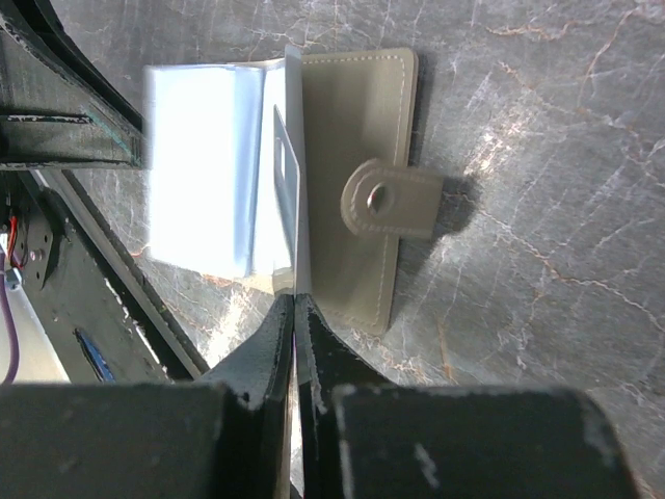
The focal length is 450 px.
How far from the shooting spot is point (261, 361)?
8.7 centimetres

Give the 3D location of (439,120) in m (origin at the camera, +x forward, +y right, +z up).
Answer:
(0.156, 0.036, 0.044)

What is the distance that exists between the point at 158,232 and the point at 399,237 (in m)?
0.123

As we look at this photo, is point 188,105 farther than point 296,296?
Yes

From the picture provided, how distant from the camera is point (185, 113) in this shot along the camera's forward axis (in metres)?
0.205

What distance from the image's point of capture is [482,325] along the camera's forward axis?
0.154 m

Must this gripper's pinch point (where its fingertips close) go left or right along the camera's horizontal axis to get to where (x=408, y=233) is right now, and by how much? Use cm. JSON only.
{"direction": "right", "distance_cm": 3.8}

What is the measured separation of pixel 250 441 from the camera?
0.046 m

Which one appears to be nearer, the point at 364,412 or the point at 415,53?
the point at 364,412

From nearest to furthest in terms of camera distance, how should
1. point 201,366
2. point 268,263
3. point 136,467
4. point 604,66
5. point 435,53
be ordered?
point 136,467
point 604,66
point 435,53
point 268,263
point 201,366

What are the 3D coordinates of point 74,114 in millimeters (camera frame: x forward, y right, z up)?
(203, -123, 64)

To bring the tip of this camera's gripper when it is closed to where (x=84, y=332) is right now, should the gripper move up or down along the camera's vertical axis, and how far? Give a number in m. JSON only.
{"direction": "down", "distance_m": 0.046}

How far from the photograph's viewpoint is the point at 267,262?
186mm

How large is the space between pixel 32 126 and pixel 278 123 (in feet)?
0.403

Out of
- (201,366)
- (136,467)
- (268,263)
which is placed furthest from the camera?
(201,366)

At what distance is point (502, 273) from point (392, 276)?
39 millimetres

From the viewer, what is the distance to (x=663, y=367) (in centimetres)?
12.6

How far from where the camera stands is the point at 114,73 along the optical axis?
278 millimetres

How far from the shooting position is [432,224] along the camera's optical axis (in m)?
0.159

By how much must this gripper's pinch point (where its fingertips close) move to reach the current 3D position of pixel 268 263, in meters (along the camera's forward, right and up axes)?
(0.038, -0.014, 0.012)

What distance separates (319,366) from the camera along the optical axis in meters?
0.085

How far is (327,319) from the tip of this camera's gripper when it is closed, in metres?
0.043

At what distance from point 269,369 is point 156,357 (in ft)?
0.736

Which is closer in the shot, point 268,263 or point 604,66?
point 604,66

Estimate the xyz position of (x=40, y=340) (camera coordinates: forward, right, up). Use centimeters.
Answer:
(39.4, -27.1, -8.4)

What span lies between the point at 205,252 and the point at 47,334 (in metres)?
0.266

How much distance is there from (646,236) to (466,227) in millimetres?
49
